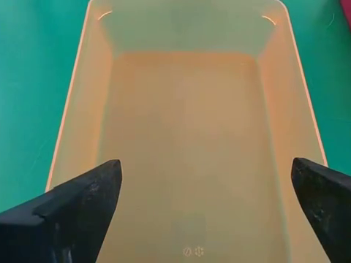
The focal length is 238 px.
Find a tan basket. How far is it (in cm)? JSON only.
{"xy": [189, 139], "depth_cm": 23.9}
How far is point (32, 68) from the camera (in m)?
0.273
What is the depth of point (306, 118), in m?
0.180
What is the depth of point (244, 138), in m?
0.240
